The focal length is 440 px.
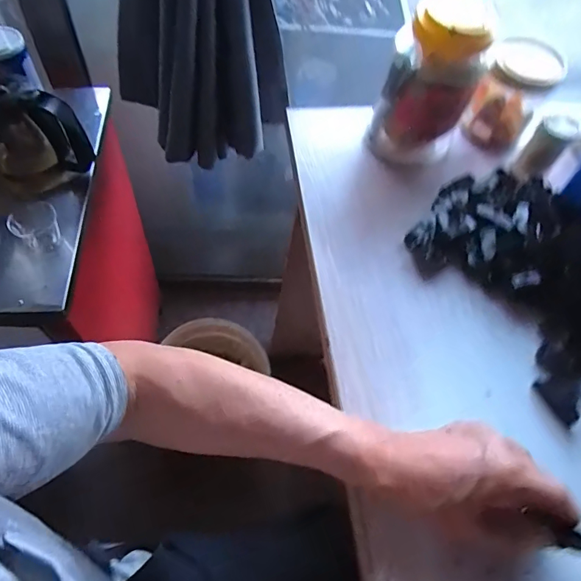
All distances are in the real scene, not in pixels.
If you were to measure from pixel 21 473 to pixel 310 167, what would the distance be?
46.7cm

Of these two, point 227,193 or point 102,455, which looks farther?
point 227,193

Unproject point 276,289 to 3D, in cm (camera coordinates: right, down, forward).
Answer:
(-4.7, -0.2, 132.1)

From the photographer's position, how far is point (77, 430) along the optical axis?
0.281m

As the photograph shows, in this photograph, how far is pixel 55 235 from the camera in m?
0.531

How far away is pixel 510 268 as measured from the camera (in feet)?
1.605

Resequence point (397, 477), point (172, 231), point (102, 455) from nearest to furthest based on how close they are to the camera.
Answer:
1. point (397, 477)
2. point (102, 455)
3. point (172, 231)

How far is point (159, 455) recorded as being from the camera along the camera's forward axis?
84.4cm

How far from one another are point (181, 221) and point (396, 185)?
2.894 feet

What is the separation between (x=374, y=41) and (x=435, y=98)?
64.2 cm

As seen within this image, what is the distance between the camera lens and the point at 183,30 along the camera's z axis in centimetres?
59.6

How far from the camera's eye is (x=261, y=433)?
342 millimetres

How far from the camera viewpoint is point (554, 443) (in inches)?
16.56

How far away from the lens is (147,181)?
1213 millimetres

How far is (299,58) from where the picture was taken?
1073 mm

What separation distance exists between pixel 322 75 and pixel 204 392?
1006mm

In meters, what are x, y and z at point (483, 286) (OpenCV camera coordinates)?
(0.205, -0.004, 0.492)

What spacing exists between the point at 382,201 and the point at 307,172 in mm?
103

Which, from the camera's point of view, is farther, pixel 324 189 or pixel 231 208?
pixel 231 208

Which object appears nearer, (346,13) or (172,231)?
(346,13)

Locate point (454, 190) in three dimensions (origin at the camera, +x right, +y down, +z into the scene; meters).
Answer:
(0.197, -0.120, 0.556)

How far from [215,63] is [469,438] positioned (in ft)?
1.886

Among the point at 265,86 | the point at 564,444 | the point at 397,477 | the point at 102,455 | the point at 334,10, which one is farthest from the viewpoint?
the point at 334,10
